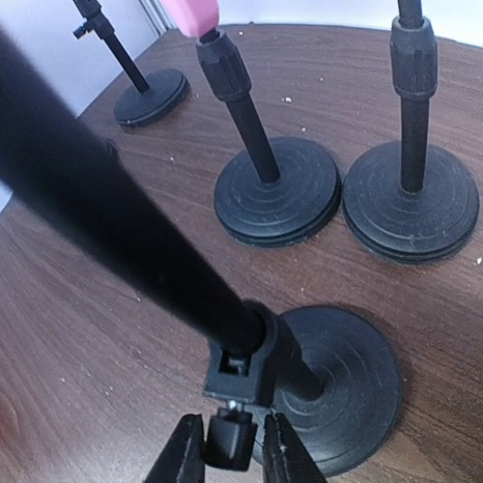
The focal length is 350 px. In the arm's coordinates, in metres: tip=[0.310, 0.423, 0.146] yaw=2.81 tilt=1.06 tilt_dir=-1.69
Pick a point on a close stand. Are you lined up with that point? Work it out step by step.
Close stand: pixel (410, 195)
Going straight down, the gripper lands at: (233, 428)
Error right in the picture ≈ 0.099 m
Error up in the picture ≈ 0.146 m
Picture right, in the arm's axes = (cos(yaw), sin(yaw)) = (cos(2.81), sin(2.81)) = (-0.946, 0.326)
Picture up, in the arm's axes = (-sin(yaw), cos(yaw)) = (-0.326, -0.946)
Move = error right * picture right + error up * picture up = 0.099 * (-0.946, 0.326) + 0.146 * (-0.326, -0.946) = (-0.141, -0.106) m
New position = tip + move = (0.310, 0.423) + (-0.141, -0.106) = (0.169, 0.317) m
Length of the move = sqrt((-0.141)^2 + (-0.106)^2) = 0.176 m
Lined up (within 0.02 m)? 0.176 >= 0.02, so no
